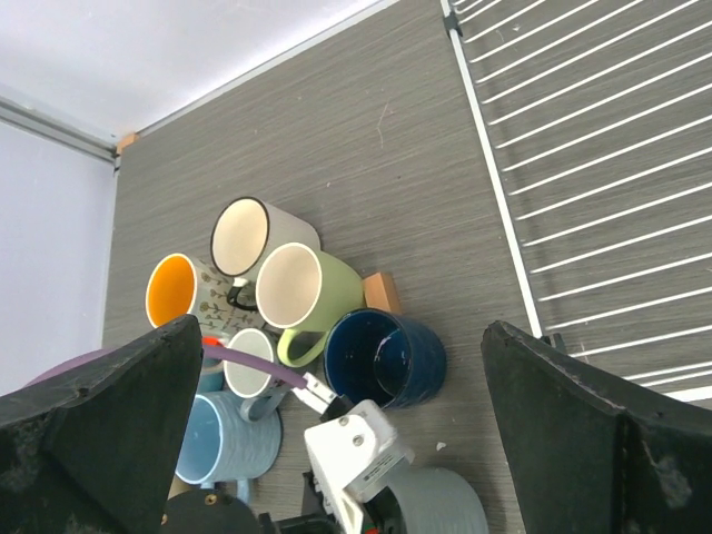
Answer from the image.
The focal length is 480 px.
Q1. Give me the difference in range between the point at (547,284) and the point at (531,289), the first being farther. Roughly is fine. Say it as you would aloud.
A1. six centimetres

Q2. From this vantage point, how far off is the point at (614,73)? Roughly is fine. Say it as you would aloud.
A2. forty-three centimetres

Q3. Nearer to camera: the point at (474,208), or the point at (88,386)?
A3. the point at (88,386)

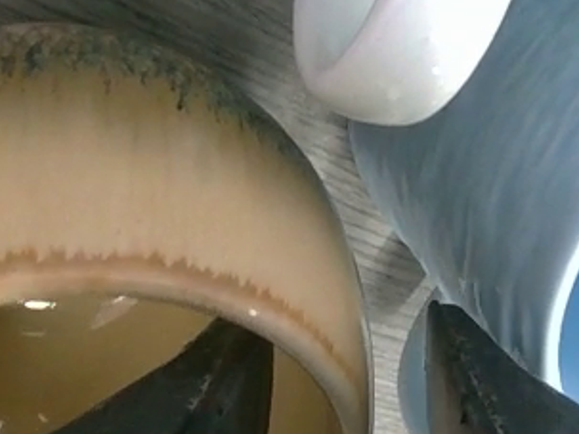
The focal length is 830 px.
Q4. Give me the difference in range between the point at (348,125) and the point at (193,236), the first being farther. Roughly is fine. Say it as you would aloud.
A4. nine centimetres

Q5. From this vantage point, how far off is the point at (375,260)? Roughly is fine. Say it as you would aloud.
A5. twenty-one centimetres

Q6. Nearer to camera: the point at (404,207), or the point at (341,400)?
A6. the point at (341,400)

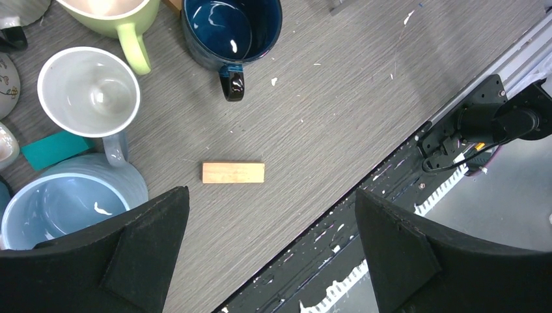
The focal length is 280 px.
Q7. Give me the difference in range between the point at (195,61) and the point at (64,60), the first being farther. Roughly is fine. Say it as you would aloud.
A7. ten centimetres

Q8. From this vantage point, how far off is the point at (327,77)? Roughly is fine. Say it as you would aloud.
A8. thirty-eight centimetres

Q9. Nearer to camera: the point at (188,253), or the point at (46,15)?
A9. the point at (46,15)

